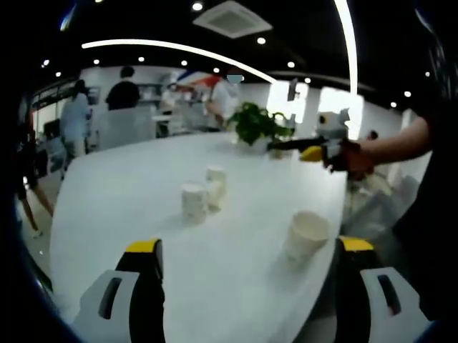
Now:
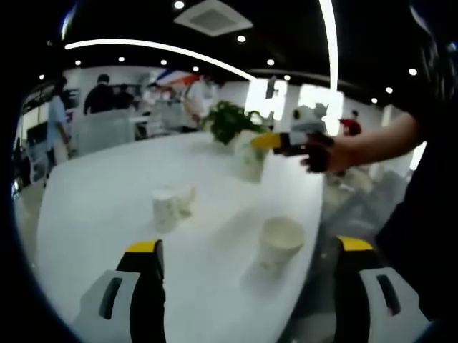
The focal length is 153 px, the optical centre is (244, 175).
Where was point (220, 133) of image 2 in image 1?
[244, 134]
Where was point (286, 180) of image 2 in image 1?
[309, 181]
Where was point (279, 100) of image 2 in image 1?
[300, 102]
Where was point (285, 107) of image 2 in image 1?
[306, 110]
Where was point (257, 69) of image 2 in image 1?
[278, 71]
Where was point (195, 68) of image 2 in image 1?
[216, 70]
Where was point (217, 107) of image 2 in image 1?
[241, 108]
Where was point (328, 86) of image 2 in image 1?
[348, 90]
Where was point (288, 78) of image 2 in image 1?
[309, 81]
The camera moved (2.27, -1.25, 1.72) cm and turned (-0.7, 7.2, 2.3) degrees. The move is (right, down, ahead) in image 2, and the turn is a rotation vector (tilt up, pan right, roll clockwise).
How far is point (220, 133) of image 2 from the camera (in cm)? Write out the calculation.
In image 1: (244, 134)
Lens distortion: small
Without the rotation = (244, 134) rotated by (0.7, -7.2, -2.3) degrees = (223, 132)
Disparity in x = 223 − 220 = 3 px, too small to triangulate
Estimated depth ≈ 84.0 cm
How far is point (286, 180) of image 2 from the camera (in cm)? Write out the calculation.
In image 1: (309, 181)
Lens distortion: small
Without the rotation = (309, 181) rotated by (0.7, -7.2, -2.3) degrees = (287, 177)
Disparity in y = 177 − 180 = -3 px, too small to triangulate
Estimated depth ≈ 65.4 cm
